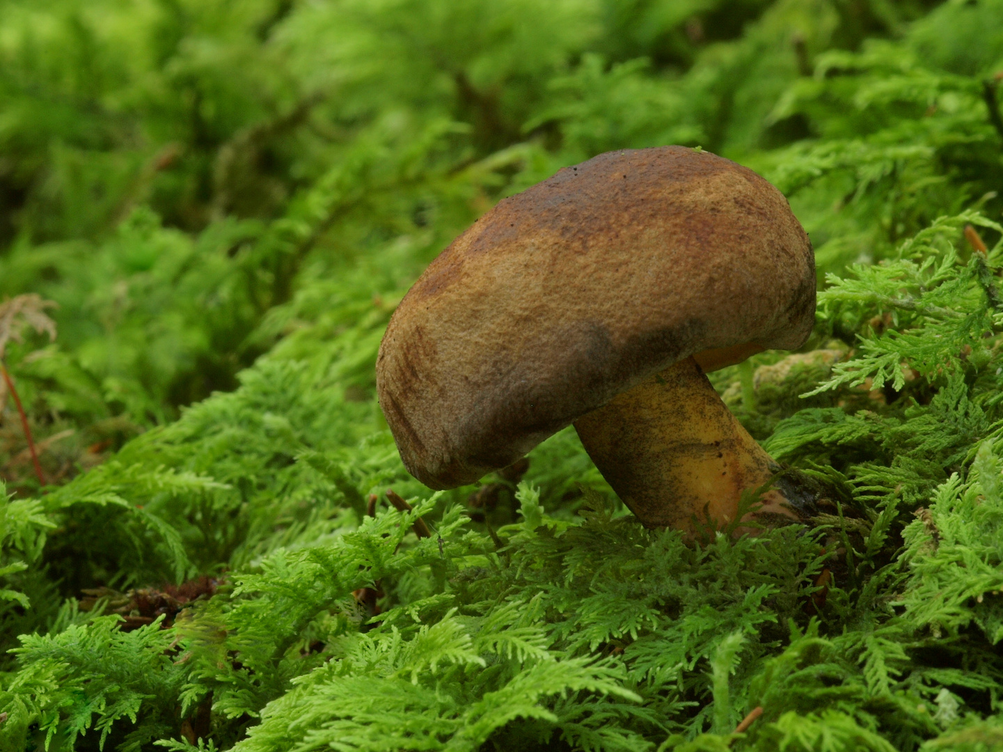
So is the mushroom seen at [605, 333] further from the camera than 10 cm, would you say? yes
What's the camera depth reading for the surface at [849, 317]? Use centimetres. Estimated at 23.3 cm.
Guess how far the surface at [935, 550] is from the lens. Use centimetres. About 18.3 cm from the camera.
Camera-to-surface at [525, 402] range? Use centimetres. Approximately 17.6 cm.
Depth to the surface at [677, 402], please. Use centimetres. Roughly 19.8 cm.
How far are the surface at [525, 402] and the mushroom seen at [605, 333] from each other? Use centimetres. I get 1.4 cm.
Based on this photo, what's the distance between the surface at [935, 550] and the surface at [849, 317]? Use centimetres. Somewhere around 6.0 cm.
